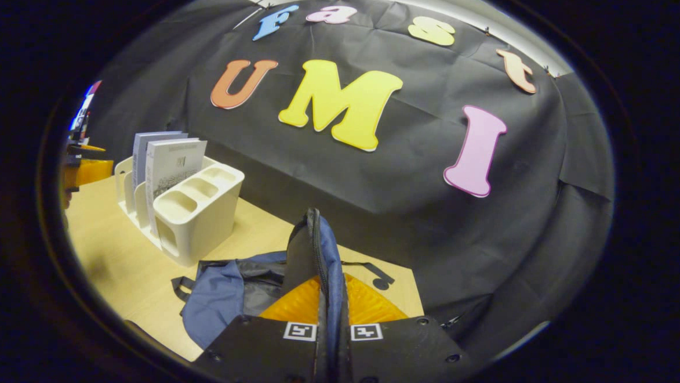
the blue schoolbag at 225,284 observed depth (cm) = 26.8
Distance (the blue schoolbag at 225,284, the point at 418,94) (cm) = 73.8
the point at 419,188 z-depth (cm) = 51.3
the point at 418,287 depth (from camera) (cm) = 58.8
the point at 354,179 z distance from camera (cm) = 55.5
measured depth of the point at 418,94 (cm) = 48.3
direct distance the point at 491,179–the point at 232,234 (cm) = 78.2
